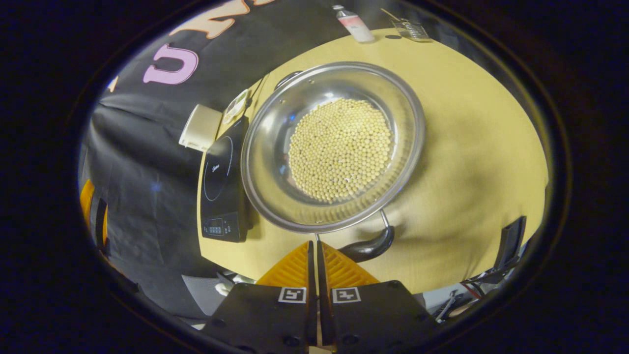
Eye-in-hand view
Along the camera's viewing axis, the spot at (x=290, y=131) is 28.3 cm out.
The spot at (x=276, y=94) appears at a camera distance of 24.1 cm.
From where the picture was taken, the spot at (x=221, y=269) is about 69.9 cm away.
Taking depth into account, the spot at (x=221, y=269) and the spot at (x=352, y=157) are 102.7 cm apart.
